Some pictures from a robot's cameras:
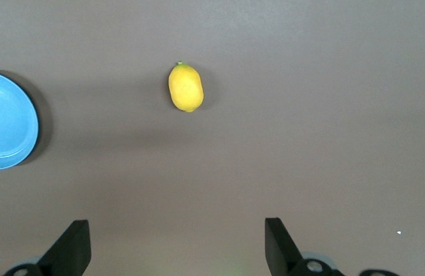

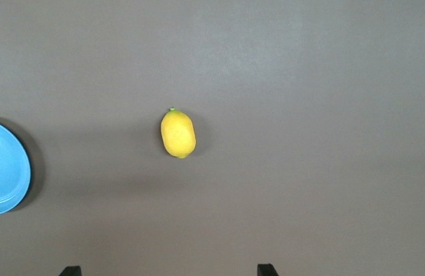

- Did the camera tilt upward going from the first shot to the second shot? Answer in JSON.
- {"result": "yes"}
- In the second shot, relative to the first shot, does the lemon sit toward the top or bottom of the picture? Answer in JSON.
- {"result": "bottom"}
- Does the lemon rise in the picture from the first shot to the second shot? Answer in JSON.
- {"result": "no"}
